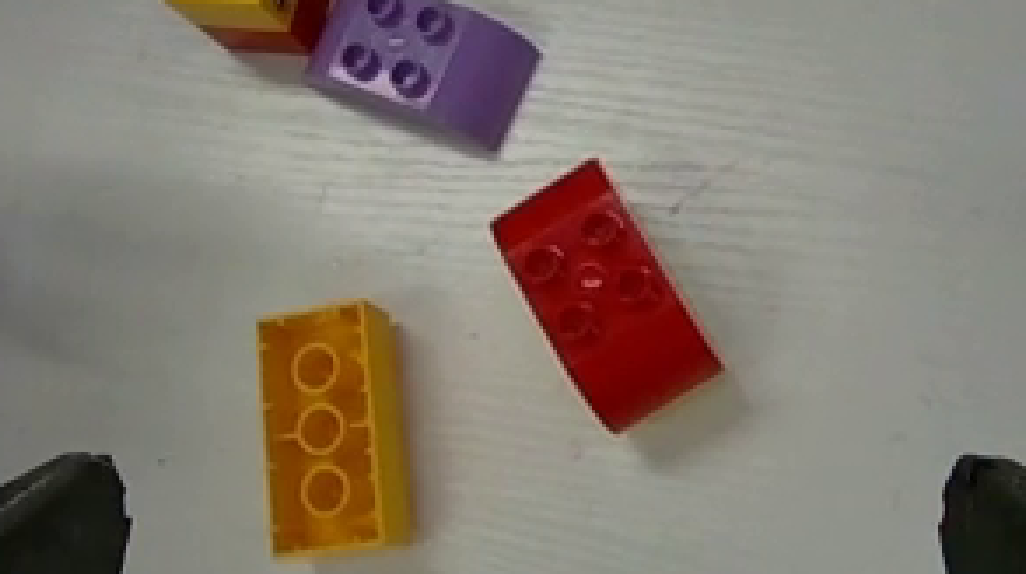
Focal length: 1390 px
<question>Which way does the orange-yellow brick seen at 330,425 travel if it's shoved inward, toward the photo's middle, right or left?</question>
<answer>Right.</answer>
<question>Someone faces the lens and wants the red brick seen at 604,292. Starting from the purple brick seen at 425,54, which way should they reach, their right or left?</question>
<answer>Left.</answer>
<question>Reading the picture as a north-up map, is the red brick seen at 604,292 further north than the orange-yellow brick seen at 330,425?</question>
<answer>Yes.</answer>
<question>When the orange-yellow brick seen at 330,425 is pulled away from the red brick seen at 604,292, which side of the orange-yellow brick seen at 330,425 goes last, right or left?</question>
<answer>Right.</answer>
